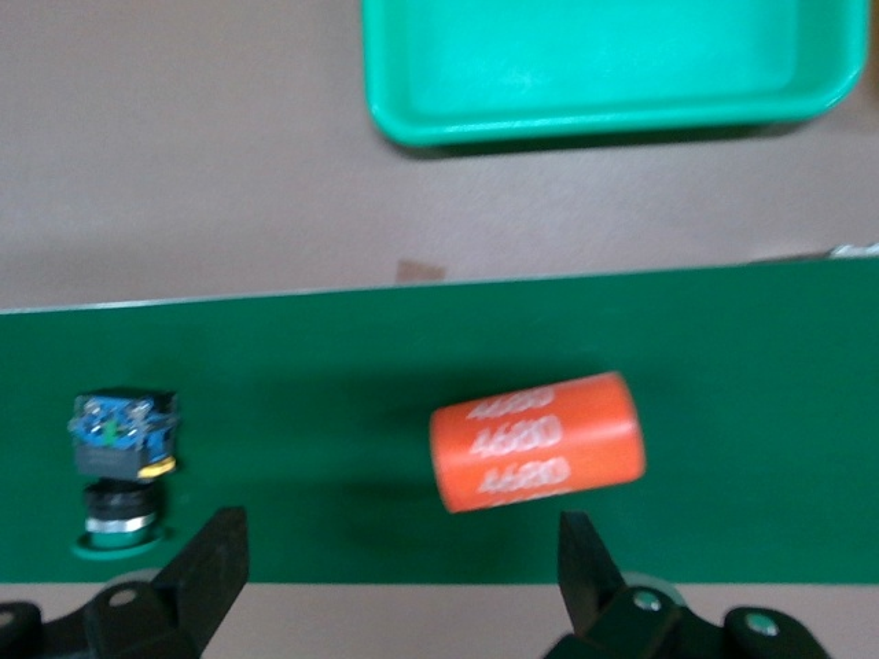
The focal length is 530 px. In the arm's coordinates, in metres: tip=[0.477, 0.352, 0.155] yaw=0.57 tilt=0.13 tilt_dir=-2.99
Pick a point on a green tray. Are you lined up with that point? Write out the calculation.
Green tray: at (604, 70)
Going straight down, the gripper lands at: (455, 412)
Gap right in the image ≈ 0.087 m
Gap up in the image ≈ 0.196 m
Image right, in the arm's axes = (cos(yaw), sin(yaw)) = (cos(0.57), sin(0.57)) = (0.842, 0.540)
Image up, in the arm's axes = (-sin(yaw), cos(yaw)) = (-0.540, 0.842)
Move = gap right × image right + gap up × image up = 0.087 × (0.842, 0.540) + 0.196 × (-0.540, 0.842) = (-0.033, 0.212) m
New position = tip + move = (0.477, 0.352) + (-0.033, 0.212) = (0.444, 0.564) m
Length of the move = √((-0.033)² + 0.212²) = 0.215 m
Lined up (within 0.02 m)? 0.215 ≥ 0.02, so no
